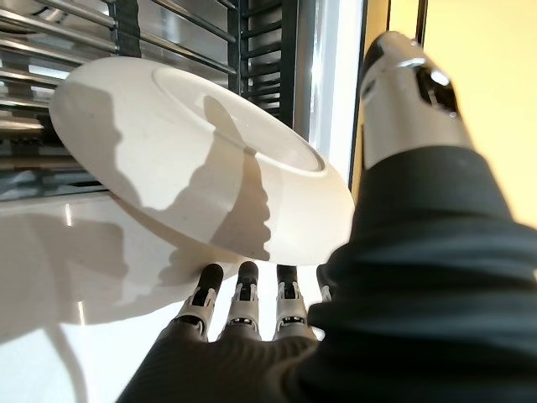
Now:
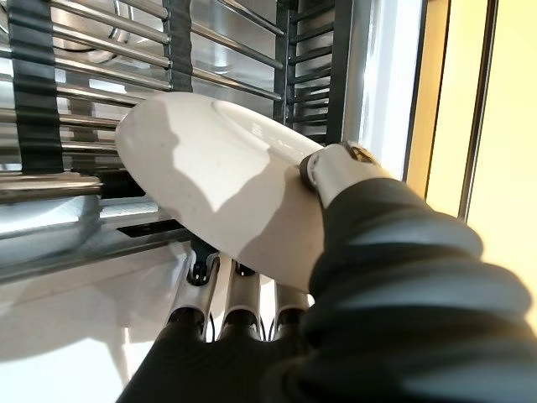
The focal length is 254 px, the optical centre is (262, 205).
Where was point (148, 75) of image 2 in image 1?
[92, 34]
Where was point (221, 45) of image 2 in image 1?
[172, 12]
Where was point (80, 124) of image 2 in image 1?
[18, 79]
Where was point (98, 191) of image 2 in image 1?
[39, 134]
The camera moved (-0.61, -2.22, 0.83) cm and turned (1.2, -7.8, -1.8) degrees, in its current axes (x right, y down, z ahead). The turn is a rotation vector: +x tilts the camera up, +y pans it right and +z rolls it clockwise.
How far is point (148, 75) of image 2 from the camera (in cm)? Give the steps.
Match in image 1: (92, 34)
Lens distortion: small
Without the rotation = (92, 34) rotated by (-1.2, 7.8, 1.8) degrees = (145, 50)
Disparity in y = 50 − 75 = -25 px
Pixels from centre = 50 − 205 = -155 px
Depth = (focal length × move down − pixels from centre × move ahead) ÷ disparity = (254 × (-2.22) − (-155) × 0.83) ÷ (-25) = (-563.88 − (-128.65)) ÷ (-25) = -435.23 ÷ (-25) = 17.4 cm
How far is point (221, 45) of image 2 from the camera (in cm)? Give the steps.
Match in image 1: (172, 12)
Lens distortion: small
Without the rotation = (172, 12) rotated by (-1.2, 7.8, 1.8) degrees = (216, 25)
Disparity in y = 25 − 45 = -20 px
Pixels from centre = 25 − 205 = -180 px
Depth = (focal length × move down − pixels from centre × move ahead) ÷ disparity = (254 × (-2.22) − (-180) × 0.83) ÷ (-20) = (-563.88 − (-149.4)) ÷ (-20) = -414.48 ÷ (-20) = 20.7 cm
